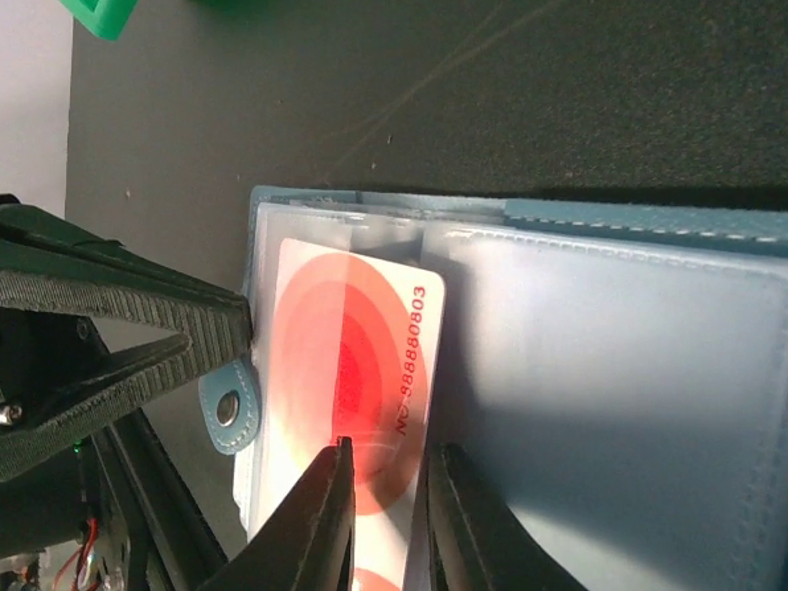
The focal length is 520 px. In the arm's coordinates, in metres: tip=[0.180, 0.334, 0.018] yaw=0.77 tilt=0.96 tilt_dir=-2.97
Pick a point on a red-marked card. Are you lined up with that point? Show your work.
Red-marked card: pixel (357, 320)
Where the gripper would land, going straight down: (391, 472)
Error right in the picture: about -0.008 m
Error up in the picture: about 0.027 m
Picture right, in the arm's axes = (cos(yaw), sin(yaw)) = (cos(0.77), sin(0.77)) = (0.718, 0.696)
Picture up, in the arm's axes = (-sin(yaw), cos(yaw)) = (-0.696, 0.718)
Move = error right * picture right + error up * picture up = -0.008 * (0.718, 0.696) + 0.027 * (-0.696, 0.718) = (-0.025, 0.014) m
New position = tip + move = (0.180, 0.334) + (-0.025, 0.014) = (0.155, 0.348) m
Length of the move = sqrt((-0.025)^2 + 0.014^2) = 0.029 m
Lined up (within 0.02 m)? 0.029 >= 0.02, so no
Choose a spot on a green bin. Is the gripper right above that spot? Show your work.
Green bin: pixel (101, 0)
Where the gripper would land, going straight down: (391, 472)
Error right in the picture: about -0.144 m
Error up in the picture: about 0.149 m
Picture right, in the arm's axes = (cos(yaw), sin(yaw)) = (cos(0.77), sin(0.77)) = (0.718, 0.696)
Picture up, in the arm's axes = (-sin(yaw), cos(yaw)) = (-0.696, 0.718)
Move = error right * picture right + error up * picture up = -0.144 * (0.718, 0.696) + 0.149 * (-0.696, 0.718) = (-0.207, 0.007) m
New position = tip + move = (0.180, 0.334) + (-0.207, 0.007) = (-0.027, 0.341) m
Length of the move = sqrt((-0.207)^2 + 0.007^2) = 0.207 m
Lined up (within 0.02 m)? 0.207 >= 0.02, so no
